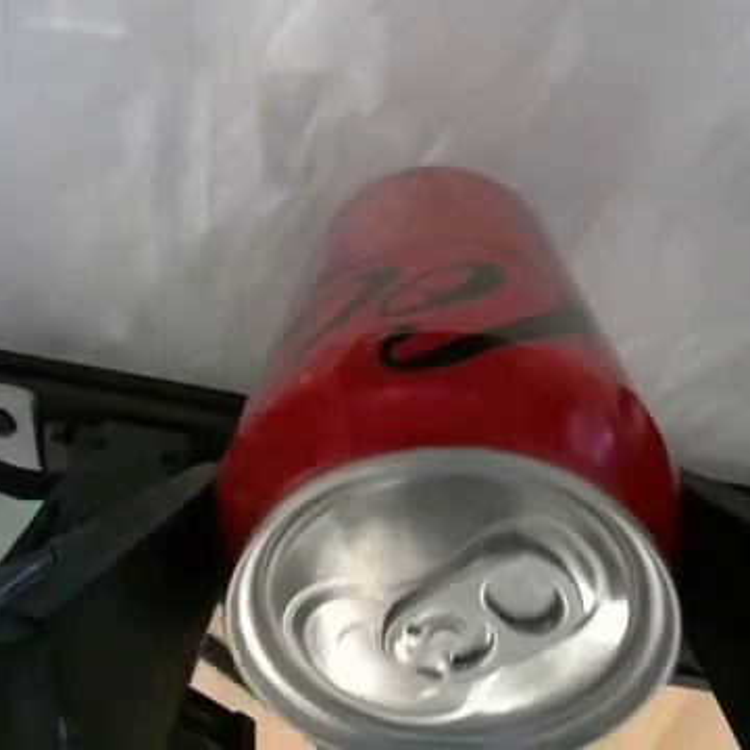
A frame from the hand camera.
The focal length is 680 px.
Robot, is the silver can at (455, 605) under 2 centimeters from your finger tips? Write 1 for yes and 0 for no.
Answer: 0
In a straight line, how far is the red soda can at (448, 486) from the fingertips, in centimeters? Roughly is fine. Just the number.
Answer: 4
